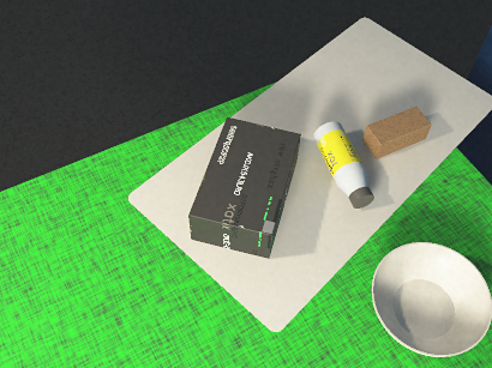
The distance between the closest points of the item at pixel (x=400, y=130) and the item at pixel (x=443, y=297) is 15.3 centimeters.
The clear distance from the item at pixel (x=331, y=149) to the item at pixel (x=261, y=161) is 3.0 centimeters.
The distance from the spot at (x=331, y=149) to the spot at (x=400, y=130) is 10.5 centimeters.
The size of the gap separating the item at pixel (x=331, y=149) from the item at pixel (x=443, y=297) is 8.1 centimeters.
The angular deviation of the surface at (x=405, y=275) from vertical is 54°.
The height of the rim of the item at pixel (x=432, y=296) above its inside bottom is 3.5 centimeters.
